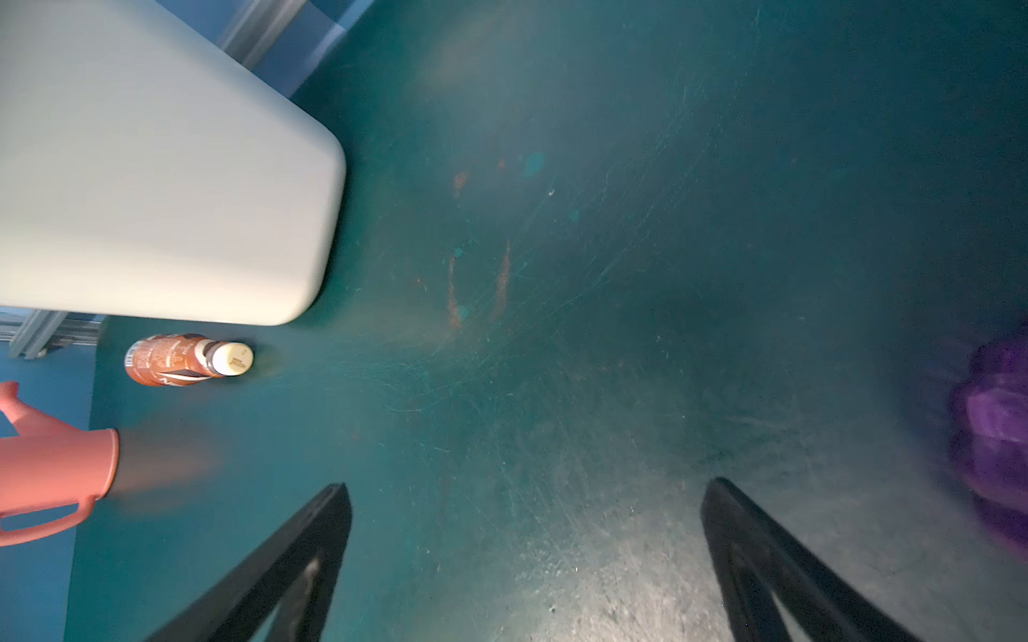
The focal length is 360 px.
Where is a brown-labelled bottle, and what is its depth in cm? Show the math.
Location: (166, 359)
Endpoints: (188, 334), (189, 384)
Apparent span = √((189 - 188)² + (384 - 334)²) = 50 px
True span ≈ 5.2 cm
Depth = focal length · true span / apparent span = 360 · 5.2 / 50 = 37.4 cm
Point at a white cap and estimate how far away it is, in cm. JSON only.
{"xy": [233, 355], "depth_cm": 38.2}
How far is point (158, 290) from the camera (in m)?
0.257
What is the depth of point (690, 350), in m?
0.192
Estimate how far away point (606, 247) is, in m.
0.225
